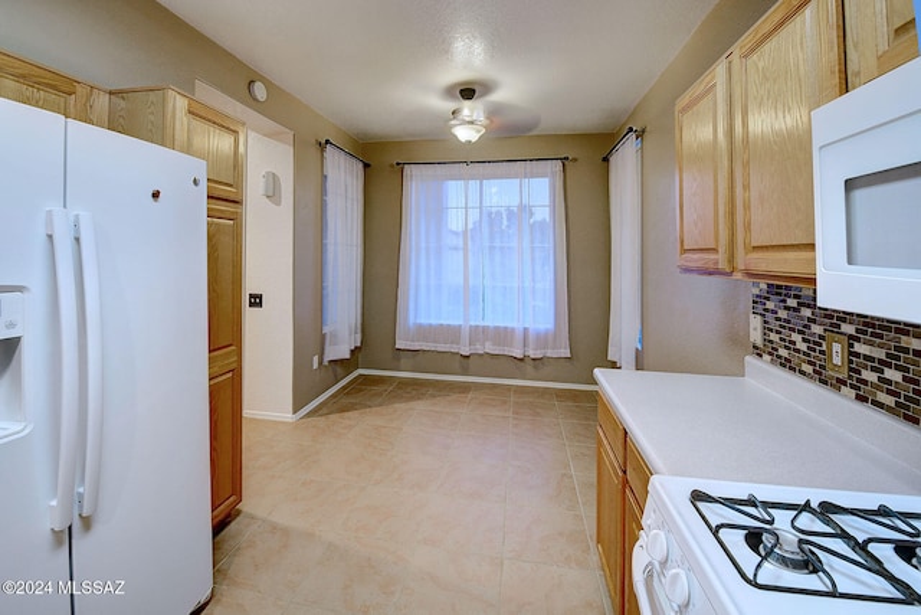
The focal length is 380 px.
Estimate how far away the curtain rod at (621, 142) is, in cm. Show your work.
Edges: (600, 159), (645, 128)
Real size ~ 44.7 cm
Apparent size = sqrt((645 - 600)**2 + (159 - 128)**2) = 55 px
Depth = focal length * real size / apparent size = 380 * 44.7 / 55 = 308.8 cm
